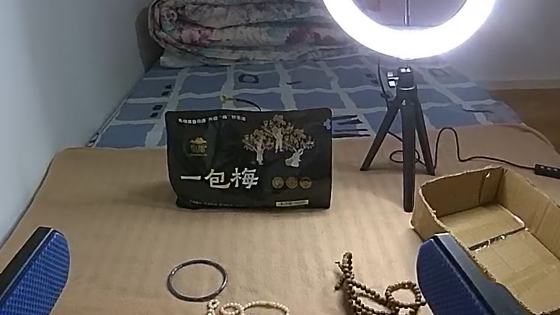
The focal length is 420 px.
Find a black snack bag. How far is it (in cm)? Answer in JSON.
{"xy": [249, 160], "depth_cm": 59.6}
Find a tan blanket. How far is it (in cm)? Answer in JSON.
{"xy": [114, 244], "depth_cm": 54.1}
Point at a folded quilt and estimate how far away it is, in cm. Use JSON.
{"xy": [238, 11], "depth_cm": 130.2}
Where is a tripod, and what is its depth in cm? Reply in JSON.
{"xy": [406, 121], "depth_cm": 58.5}
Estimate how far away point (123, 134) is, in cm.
91.8
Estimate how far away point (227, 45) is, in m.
1.333
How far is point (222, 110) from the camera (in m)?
0.586
